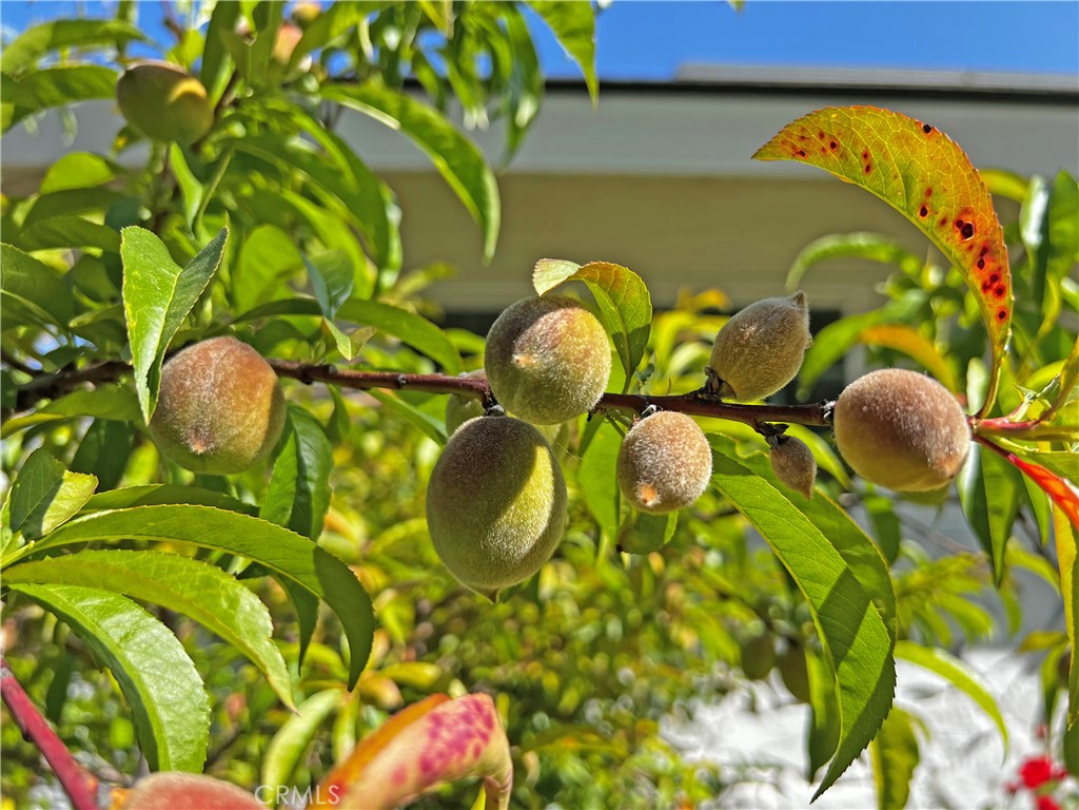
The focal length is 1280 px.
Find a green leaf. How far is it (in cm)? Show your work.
Location: (825, 602)
Edge pixels: (719, 454), (878, 726)
Span in the image = √((878 − 719)² + (726 − 454)²) = 315 px
True span ≈ 6.9 cm
Distance from the camera = focal length × true span / span in the image = 1280 × 6.9 / 315 = 28.0 cm
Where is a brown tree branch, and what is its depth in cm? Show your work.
Location: (451, 384)
Edge pixels: (31, 384), (826, 409)
Span in the image = √((826 − 31)² + (409 − 384)²) = 795 px
True span ≈ 18.4 cm
Distance from the camera = focal length × true span / span in the image = 1280 × 18.4 / 795 = 29.6 cm
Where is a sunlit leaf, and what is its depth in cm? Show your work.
Location: (250, 546)
Edge pixels: (78, 518), (369, 601)
Span in the image = √((369 − 78)² + (601 − 518)²) = 303 px
True span ≈ 6.5 cm
Distance from the camera = focal length × true span / span in the image = 1280 × 6.5 / 303 = 27.5 cm
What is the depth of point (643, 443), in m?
0.261
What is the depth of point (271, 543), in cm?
27.5
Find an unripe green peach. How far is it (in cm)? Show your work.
Location: (496, 502)
Edge pixels: (490, 597), (503, 416)
Span in the image = √((503 − 490)² + (597 − 416)²) = 181 px
True span ≈ 3.8 cm
Distance from the camera = focal length × true span / span in the image = 1280 × 3.8 / 181 = 26.9 cm
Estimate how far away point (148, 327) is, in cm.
24.8
